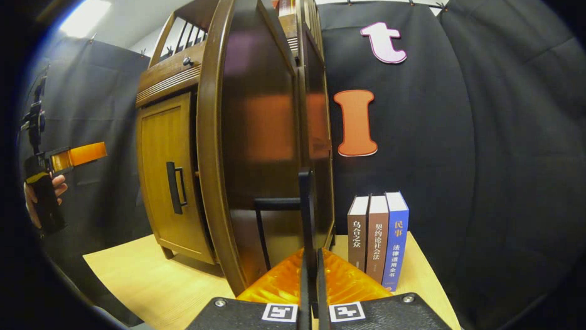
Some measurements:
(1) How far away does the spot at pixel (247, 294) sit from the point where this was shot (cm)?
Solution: Approximately 7.9 centimeters
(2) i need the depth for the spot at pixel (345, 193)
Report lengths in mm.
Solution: Approximately 784 millimeters
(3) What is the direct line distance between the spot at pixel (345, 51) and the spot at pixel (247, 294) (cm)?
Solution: Approximately 94.2 centimeters
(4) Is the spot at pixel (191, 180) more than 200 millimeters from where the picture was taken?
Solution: Yes
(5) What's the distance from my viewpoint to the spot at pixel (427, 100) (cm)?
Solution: Approximately 64.4 centimeters
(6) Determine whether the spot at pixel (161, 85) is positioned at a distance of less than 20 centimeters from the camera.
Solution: No
